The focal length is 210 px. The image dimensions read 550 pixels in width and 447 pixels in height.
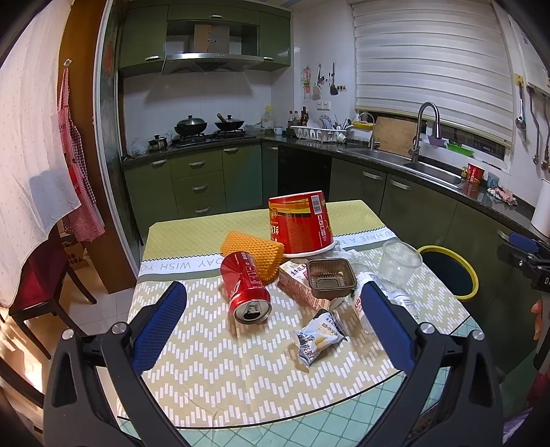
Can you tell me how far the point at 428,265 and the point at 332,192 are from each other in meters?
0.898

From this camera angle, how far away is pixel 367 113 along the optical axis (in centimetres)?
149.7

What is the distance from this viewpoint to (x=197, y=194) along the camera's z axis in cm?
178.6

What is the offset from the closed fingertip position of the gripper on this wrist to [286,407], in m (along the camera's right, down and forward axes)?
(0.016, 0.176, 0.048)

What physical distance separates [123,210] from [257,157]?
1.283 m

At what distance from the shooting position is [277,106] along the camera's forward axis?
2.229 metres

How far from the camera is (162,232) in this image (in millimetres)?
492

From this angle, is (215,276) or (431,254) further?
(431,254)

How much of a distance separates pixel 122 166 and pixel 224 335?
174.8 centimetres

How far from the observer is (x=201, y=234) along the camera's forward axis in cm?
49.7

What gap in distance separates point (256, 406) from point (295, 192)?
160.1 centimetres

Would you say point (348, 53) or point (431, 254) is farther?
point (348, 53)

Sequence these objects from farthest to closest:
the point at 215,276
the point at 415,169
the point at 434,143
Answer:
the point at 434,143, the point at 415,169, the point at 215,276

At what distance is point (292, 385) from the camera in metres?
0.205

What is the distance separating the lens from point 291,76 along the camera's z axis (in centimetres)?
190.4

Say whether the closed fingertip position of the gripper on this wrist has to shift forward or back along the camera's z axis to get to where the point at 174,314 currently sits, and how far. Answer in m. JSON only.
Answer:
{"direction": "back", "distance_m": 0.039}

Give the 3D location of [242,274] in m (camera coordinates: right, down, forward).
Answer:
(-0.044, 0.069, 0.295)

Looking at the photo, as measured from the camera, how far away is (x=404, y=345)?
0.059 m

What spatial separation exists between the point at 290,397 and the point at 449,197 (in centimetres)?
96.5

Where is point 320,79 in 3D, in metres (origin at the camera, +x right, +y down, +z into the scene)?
(0.472, -1.442, 1.701)

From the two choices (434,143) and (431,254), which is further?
(434,143)

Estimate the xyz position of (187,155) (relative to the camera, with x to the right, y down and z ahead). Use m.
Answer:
(-0.712, -0.581, 1.593)

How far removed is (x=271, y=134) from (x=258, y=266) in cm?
211.6

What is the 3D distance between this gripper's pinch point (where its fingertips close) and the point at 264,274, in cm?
23.6

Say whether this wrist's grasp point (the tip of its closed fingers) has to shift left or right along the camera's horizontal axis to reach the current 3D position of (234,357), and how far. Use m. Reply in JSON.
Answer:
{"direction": "left", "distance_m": 0.051}

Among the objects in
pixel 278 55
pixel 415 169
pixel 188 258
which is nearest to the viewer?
pixel 188 258

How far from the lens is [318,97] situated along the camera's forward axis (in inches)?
71.59
